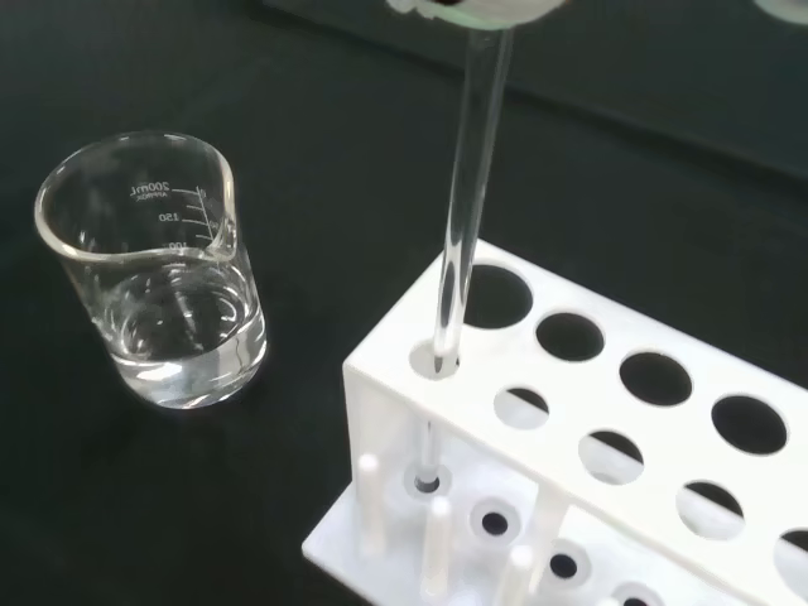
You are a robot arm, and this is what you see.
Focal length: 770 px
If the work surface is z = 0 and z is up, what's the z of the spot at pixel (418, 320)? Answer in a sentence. The spot at pixel (418, 320) is 8.7 cm above the work surface.
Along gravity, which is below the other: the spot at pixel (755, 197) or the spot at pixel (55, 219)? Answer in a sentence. Of the spot at pixel (755, 197) and the spot at pixel (55, 219), the spot at pixel (755, 197) is lower.
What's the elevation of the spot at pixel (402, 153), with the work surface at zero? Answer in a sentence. Measured up from the work surface, the spot at pixel (402, 153) is at 0.0 cm.
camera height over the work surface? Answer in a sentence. The lens's height over the work surface is 28.4 cm.
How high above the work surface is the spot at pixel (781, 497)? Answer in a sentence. Measured up from the work surface, the spot at pixel (781, 497) is at 8.5 cm.
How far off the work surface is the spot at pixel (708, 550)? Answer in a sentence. Measured up from the work surface, the spot at pixel (708, 550) is at 8.6 cm.
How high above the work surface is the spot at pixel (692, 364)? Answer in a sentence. Relative to the work surface, the height of the spot at pixel (692, 364) is 8.6 cm.
